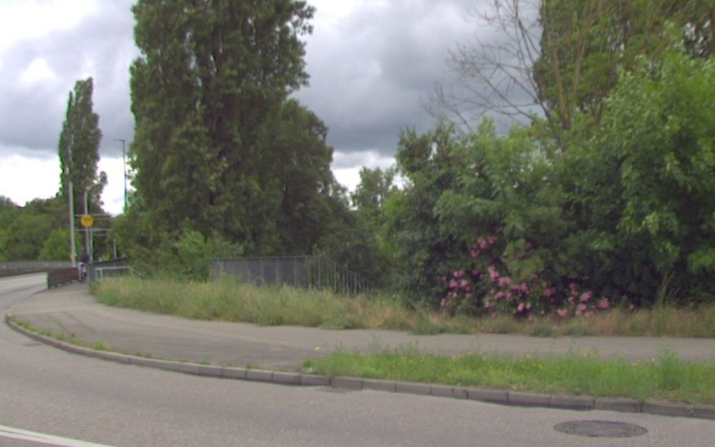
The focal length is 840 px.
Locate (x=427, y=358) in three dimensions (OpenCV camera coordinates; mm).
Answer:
(1009, 1863, 11792)

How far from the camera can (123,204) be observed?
48530mm

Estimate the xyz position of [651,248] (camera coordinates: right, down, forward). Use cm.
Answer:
(552, 46, 1558)

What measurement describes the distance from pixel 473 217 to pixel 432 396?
25.5 feet

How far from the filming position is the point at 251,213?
115 ft

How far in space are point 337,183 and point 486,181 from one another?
86.6 feet

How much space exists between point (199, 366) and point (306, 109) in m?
32.2

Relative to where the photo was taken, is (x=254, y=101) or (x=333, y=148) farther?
(x=333, y=148)

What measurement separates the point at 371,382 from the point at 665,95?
775 cm

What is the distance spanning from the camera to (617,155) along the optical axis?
53.1 feet

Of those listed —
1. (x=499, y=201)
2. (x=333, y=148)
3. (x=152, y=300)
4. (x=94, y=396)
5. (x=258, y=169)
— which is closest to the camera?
(x=94, y=396)

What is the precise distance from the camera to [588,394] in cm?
894

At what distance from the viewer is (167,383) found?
36.6 feet

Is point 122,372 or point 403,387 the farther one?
point 122,372

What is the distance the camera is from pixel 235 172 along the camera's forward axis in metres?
33.6

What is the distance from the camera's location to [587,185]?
15.4m

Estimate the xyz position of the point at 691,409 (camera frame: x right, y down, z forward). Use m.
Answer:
(3.38, 1.83, 8.33)

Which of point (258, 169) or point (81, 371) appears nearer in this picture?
point (81, 371)

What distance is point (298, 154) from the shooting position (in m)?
38.1

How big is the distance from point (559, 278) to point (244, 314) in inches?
287

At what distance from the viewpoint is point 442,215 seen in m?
17.0

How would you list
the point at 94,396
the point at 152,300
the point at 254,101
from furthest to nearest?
1. the point at 254,101
2. the point at 152,300
3. the point at 94,396

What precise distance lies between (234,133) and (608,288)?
1980 centimetres
